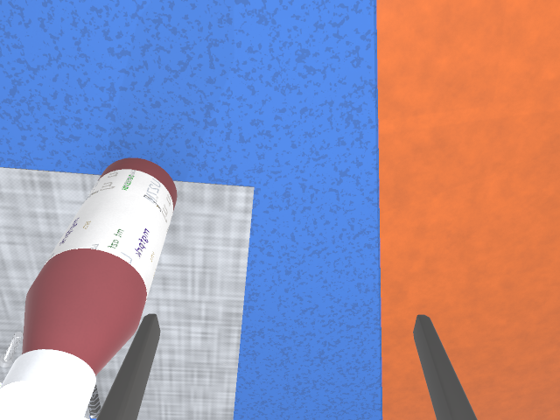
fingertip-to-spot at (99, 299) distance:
9.6 centimetres
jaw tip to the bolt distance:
31.9 centimetres
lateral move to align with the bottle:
left by 7.8 centimetres
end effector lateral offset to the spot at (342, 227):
right by 3.9 centimetres
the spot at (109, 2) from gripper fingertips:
19.1 centimetres
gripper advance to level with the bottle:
4.8 centimetres
